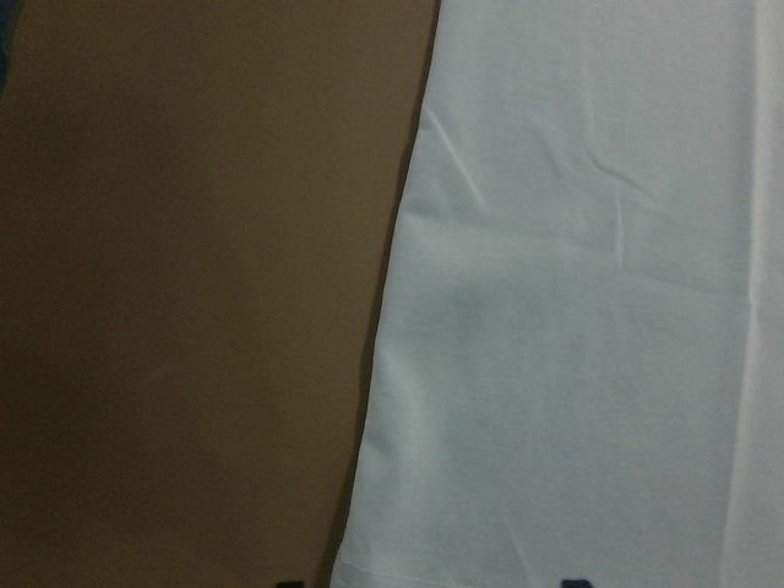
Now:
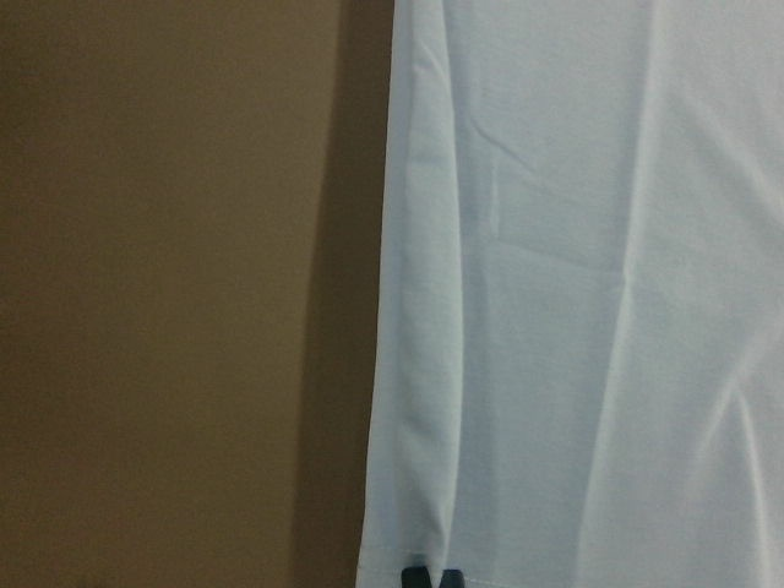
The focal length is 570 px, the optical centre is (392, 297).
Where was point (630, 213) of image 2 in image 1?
[749, 236]
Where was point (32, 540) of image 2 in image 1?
out of view
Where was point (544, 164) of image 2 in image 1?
[661, 191]
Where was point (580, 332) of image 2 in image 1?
[709, 360]
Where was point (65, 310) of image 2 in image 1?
[224, 359]
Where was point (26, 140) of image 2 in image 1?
[181, 198]
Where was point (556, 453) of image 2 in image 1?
[695, 485]
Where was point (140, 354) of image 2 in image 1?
[293, 399]
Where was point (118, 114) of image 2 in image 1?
[261, 169]
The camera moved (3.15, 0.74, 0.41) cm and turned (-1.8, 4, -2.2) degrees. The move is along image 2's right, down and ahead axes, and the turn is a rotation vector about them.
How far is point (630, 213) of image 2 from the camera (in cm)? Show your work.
In image 1: (749, 236)
Lens distortion: small
Without the rotation = (749, 236) rotated by (1.8, -4, 2.2) degrees = (699, 233)
Shift in x = 699 - 630 = 69 px
Pixels from centre = 699 - 392 = 307 px
Depth = (focal length * move right - pixels from centre * move ahead) / shift = (570 * 3.15 - 307 * 0.41) / 69 = (1795.5 - 125.87) / 69 = 1669.63 / 69 = 24.2 cm
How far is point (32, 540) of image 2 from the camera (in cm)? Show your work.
In image 1: out of view, so can't triangulate
Estimated depth ≈ 15.5 cm
